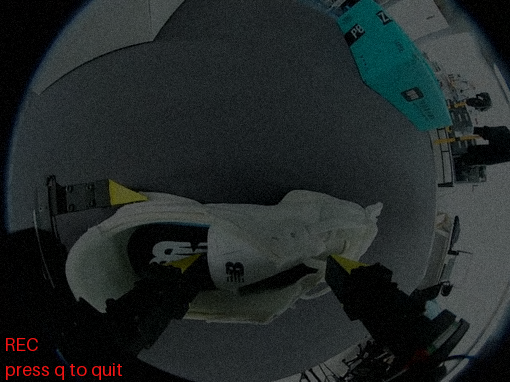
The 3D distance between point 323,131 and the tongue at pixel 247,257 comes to 8 inches.
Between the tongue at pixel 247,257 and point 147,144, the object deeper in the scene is point 147,144.
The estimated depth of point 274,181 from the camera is 7 inches.
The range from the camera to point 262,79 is 7 inches.
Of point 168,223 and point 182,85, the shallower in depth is point 168,223.
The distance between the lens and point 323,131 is 8 inches.
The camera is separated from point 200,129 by 6 inches.
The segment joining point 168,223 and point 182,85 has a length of 6 inches.
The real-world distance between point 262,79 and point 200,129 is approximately 4 inches.
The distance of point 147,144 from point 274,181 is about 6 inches.
